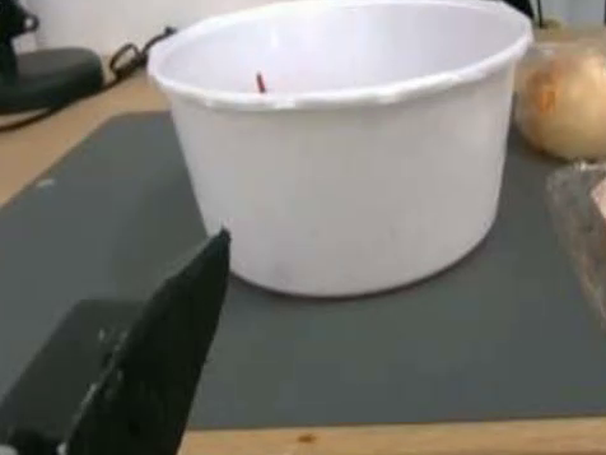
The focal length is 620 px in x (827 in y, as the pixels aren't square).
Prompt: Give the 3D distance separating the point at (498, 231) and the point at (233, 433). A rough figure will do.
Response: 0.20 m.

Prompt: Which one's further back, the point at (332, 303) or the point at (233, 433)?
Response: The point at (332, 303).

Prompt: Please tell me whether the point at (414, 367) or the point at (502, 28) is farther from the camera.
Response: The point at (502, 28).

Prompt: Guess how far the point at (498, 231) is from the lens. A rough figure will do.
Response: 0.38 m.

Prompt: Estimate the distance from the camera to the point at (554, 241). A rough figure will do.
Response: 0.36 m.

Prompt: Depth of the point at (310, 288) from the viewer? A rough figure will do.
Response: 0.35 m.

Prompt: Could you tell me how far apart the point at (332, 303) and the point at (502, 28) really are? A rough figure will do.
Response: 0.18 m.

